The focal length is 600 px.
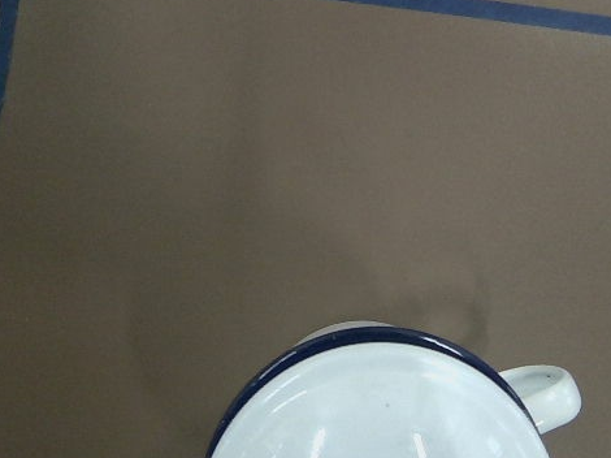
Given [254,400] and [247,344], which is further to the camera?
[247,344]

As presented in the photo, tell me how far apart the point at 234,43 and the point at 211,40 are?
11 mm

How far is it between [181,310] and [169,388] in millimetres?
38

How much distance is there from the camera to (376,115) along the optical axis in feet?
0.977

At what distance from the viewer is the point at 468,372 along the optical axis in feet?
0.548

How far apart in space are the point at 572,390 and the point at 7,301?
0.258 meters

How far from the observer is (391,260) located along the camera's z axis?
0.962 feet

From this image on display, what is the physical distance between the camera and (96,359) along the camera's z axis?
29.6cm

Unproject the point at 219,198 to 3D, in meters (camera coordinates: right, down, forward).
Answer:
(-0.042, -0.015, 0.298)

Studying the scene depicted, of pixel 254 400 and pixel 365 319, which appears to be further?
pixel 365 319

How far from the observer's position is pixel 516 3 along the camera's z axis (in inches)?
11.74

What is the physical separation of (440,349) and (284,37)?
0.183 m

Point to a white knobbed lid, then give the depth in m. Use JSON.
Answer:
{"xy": [375, 450], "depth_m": 0.163}

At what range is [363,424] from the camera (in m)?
0.164

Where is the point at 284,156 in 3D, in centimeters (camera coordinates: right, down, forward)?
(-1.0, -3.5, 29.8)

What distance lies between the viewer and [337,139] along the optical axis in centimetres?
29.8

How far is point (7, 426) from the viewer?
0.296 meters
